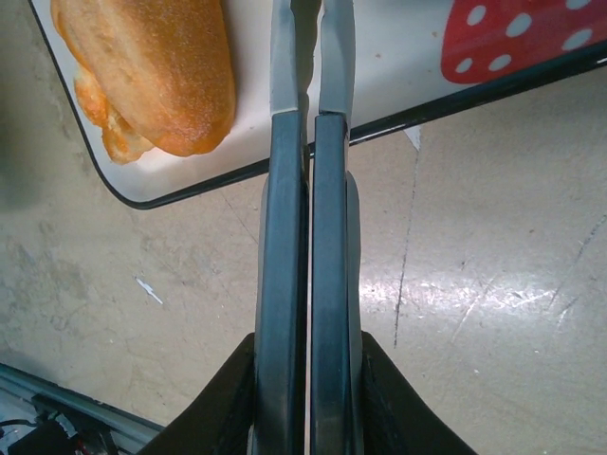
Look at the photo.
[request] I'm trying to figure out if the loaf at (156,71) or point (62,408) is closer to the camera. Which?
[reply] the loaf at (156,71)
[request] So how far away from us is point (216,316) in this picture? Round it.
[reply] about 26 centimeters
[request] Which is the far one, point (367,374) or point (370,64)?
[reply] point (370,64)
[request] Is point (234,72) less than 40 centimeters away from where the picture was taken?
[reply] yep
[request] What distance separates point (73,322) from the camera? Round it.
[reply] about 40 centimeters
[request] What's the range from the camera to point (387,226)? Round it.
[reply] about 17 centimeters
